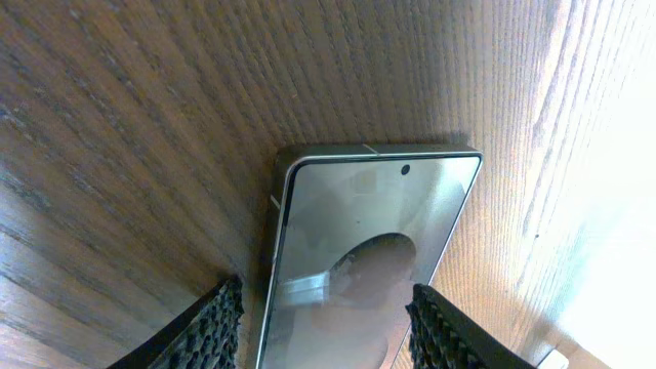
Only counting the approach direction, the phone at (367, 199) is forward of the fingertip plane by 0.7 inches.
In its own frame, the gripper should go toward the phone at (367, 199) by 0.5 inches to the right and 0.9 inches up.
